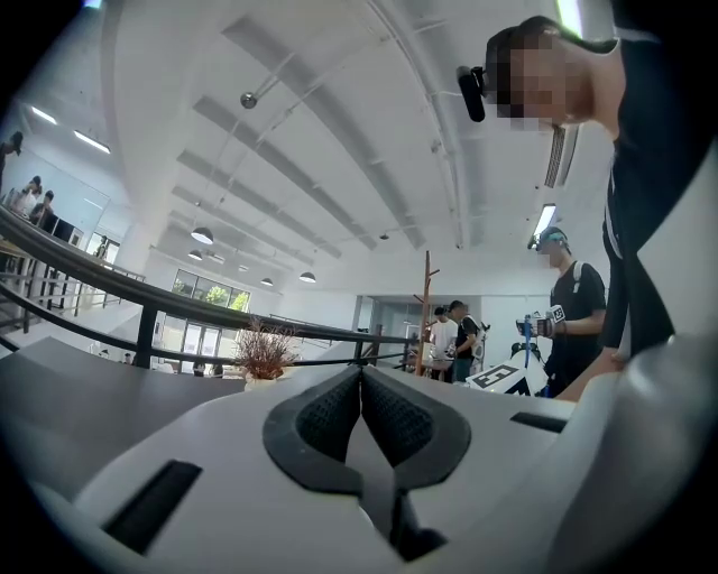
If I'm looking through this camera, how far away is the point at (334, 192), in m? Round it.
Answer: Around 3.6 meters
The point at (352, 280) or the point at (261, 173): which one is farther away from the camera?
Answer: The point at (352, 280)
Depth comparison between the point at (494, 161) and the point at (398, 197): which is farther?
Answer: The point at (398, 197)
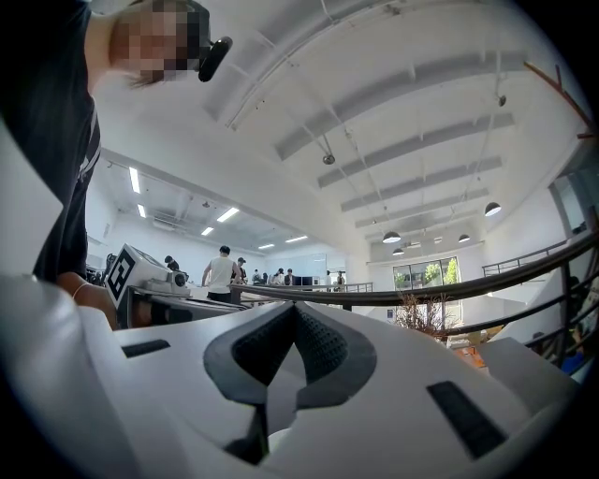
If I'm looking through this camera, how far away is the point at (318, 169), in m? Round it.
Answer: Around 3.5 meters
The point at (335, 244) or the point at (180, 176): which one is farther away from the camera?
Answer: The point at (335, 244)
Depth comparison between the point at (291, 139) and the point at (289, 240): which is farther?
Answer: The point at (289, 240)
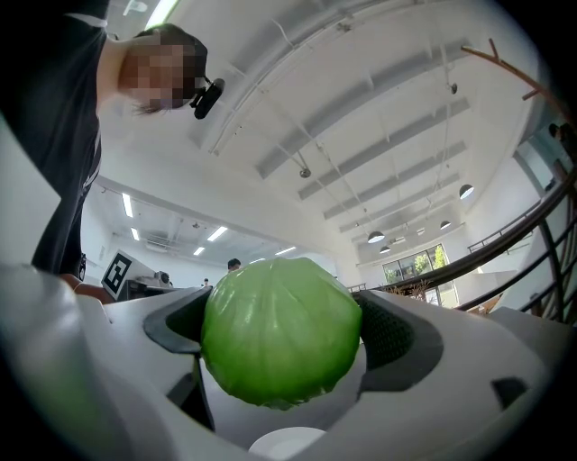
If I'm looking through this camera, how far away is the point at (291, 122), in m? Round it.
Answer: Around 2.2 meters
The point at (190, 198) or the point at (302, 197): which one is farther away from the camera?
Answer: The point at (302, 197)
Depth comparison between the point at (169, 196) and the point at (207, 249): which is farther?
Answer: The point at (207, 249)
